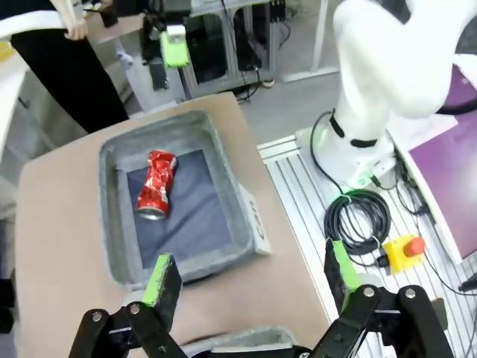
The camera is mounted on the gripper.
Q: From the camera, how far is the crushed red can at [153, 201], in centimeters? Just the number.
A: 43.4
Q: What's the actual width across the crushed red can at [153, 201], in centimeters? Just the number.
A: 4.7
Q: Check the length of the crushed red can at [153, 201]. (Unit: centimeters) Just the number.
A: 12.2
